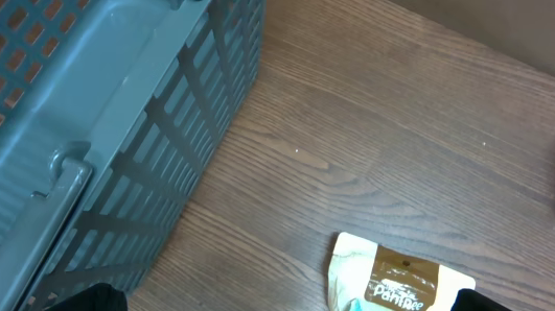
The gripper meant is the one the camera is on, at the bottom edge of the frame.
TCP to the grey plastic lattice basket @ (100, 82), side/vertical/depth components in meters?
left by 0.228 m; up by 0.001 m; forward by 0.361 m
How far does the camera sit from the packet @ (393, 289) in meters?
about 0.350 m
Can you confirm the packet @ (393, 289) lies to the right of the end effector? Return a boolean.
true
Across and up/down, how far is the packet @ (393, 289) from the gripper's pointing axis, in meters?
right by 0.113 m; down by 0.179 m
